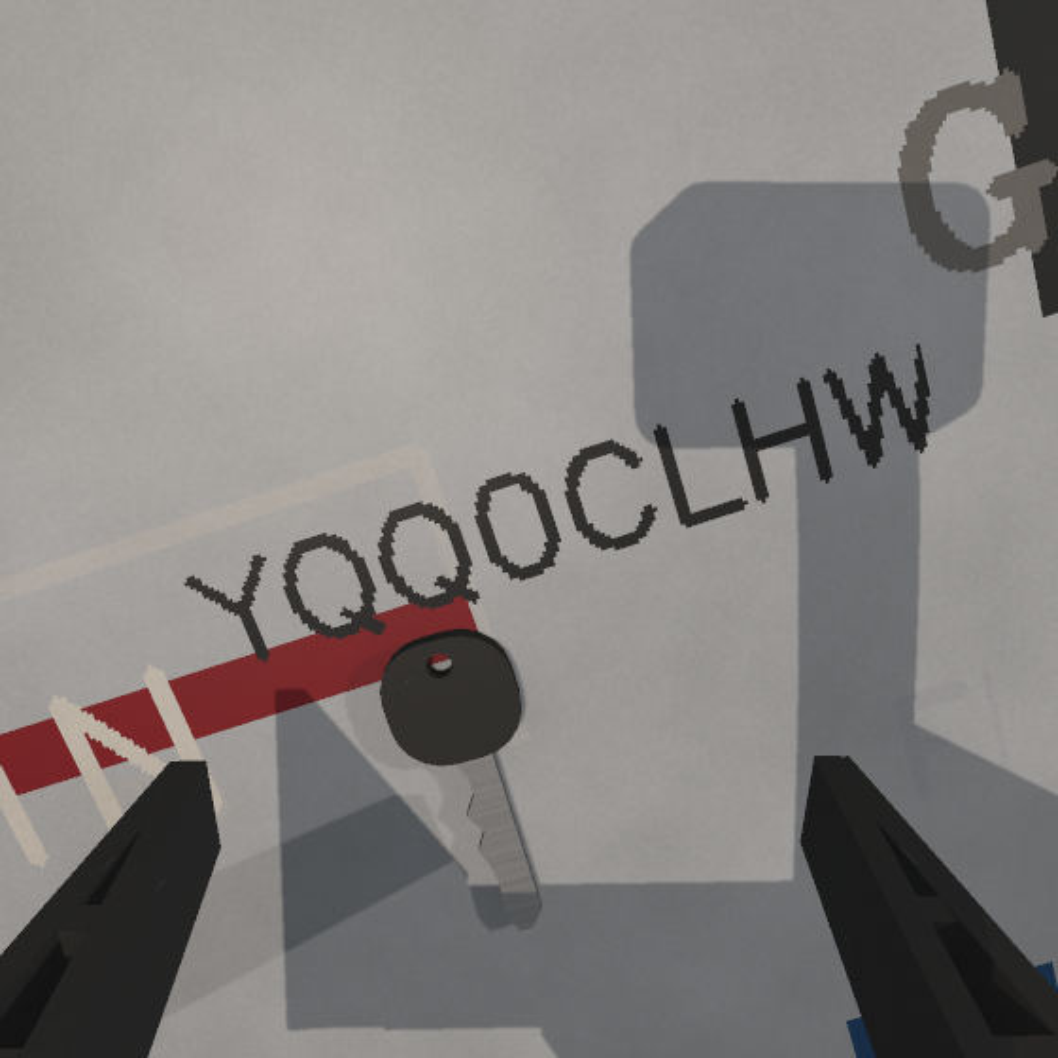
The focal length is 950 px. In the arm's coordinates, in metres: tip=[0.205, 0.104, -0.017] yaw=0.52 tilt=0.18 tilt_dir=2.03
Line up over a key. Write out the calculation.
Key: pixel (469, 739)
Going straight down, the gripper lands at: (510, 714)
Offset right in the image ≈ -0.006 m
Offset up in the image ≈ -0.005 m
Image right, in the arm's axes = (cos(yaw), sin(yaw)) = (cos(0.52), sin(0.52)) = (0.868, 0.497)
Image up, in the arm's axes = (-sin(yaw), cos(yaw)) = (-0.497, 0.868)
Move = offset right × image right + offset up × image up = -0.006 × (0.868, 0.497) + (-0.005) × (-0.497, 0.868) = (-0.003, -0.007) m
Goal = tip + move = (0.205, 0.104) + (-0.003, -0.007) = (0.202, 0.097) m
Distance to move = √((-0.003)² + (-0.007)²) = 0.008 m
Lined up before the move (within 0.02 m)? 0.008 < 0.02, so yes
